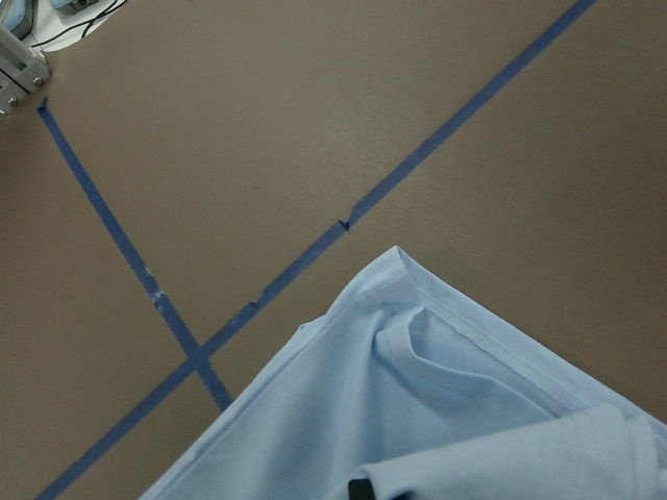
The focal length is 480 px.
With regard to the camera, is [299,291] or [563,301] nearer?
[563,301]

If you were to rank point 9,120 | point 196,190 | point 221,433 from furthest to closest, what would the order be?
1. point 9,120
2. point 196,190
3. point 221,433

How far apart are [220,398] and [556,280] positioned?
0.666 feet

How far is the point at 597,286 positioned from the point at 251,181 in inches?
9.28

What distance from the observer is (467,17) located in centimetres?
35.9

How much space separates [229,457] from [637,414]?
8.16 inches

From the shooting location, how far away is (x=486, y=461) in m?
0.186

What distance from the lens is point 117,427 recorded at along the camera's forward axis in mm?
304

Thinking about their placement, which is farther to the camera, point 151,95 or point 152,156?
point 151,95

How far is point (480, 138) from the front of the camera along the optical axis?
31.0 cm

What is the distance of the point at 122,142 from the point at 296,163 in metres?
0.179

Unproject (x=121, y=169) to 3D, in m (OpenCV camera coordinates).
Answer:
(-0.182, -0.068, 0.411)

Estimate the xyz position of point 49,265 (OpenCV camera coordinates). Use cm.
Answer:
(-23.0, 1.4, 38.9)

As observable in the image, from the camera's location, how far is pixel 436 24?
0.366 meters

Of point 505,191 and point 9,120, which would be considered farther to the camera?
point 9,120

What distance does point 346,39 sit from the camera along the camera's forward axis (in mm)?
391

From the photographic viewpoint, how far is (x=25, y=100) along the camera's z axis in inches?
19.85

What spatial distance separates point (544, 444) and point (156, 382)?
0.230 meters

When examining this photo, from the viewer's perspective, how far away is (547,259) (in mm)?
263

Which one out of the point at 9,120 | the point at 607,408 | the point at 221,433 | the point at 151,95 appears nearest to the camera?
the point at 607,408

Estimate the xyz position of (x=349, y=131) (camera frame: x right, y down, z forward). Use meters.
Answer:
(0.011, -0.084, 0.347)

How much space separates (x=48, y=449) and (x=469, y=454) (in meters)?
0.275

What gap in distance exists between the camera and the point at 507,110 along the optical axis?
0.312 m
